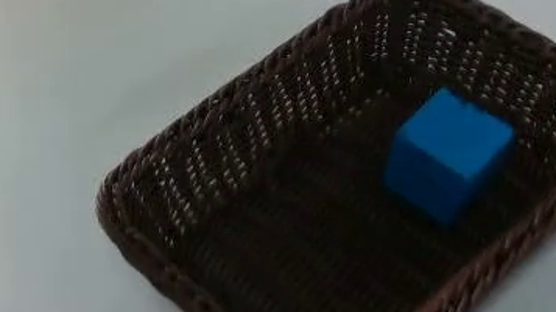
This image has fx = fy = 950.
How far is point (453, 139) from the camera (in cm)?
55.2
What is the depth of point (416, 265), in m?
0.566
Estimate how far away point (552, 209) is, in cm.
51.8
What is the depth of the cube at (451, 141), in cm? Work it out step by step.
Real span ≈ 7.0 cm
Opposite edges: (410, 204), (475, 106)
Span in the image = √((475 − 410)² + (204 − 106)²) = 118 px
Distance from the camera = focal length × real span ÷ span in the image = 950 × 7.0 ÷ 118 = 56.4 cm
